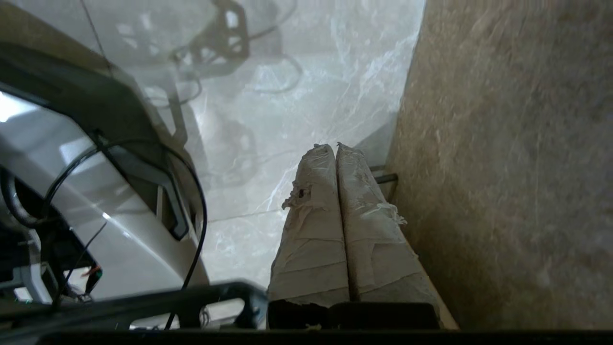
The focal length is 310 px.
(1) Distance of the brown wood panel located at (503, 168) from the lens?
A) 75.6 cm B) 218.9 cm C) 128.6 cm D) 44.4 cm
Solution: D) 44.4 cm
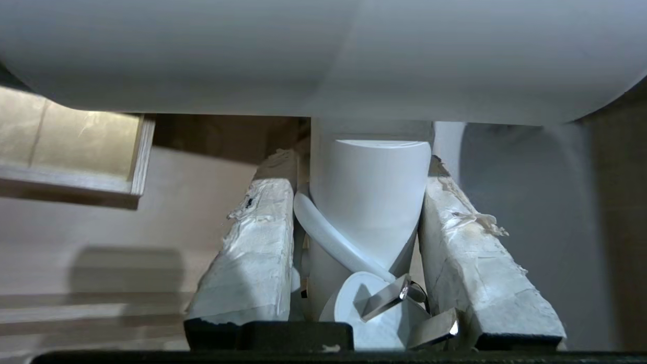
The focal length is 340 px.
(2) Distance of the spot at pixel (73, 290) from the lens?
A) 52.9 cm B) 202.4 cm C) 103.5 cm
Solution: A) 52.9 cm
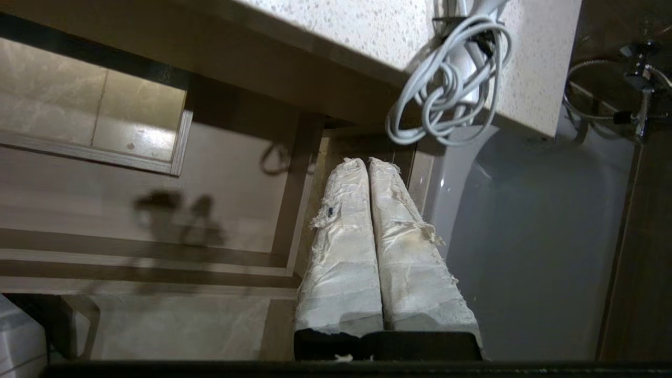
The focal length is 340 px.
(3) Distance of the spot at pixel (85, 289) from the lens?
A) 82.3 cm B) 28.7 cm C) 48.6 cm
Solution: C) 48.6 cm
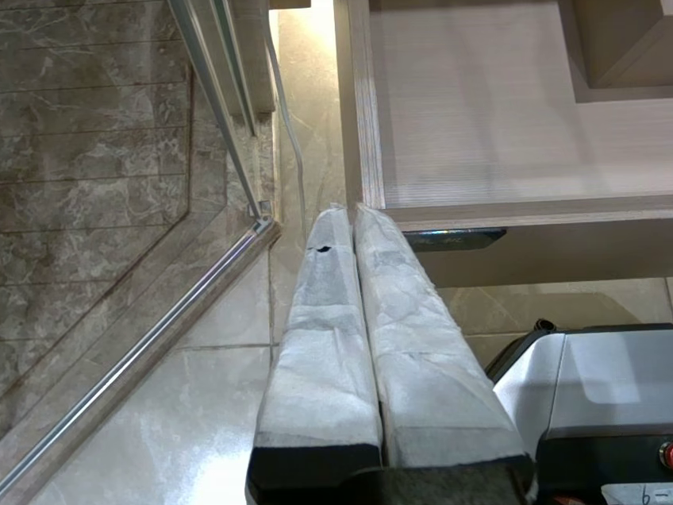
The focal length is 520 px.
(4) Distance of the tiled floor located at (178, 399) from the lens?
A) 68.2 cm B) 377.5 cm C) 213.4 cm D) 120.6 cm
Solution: A) 68.2 cm
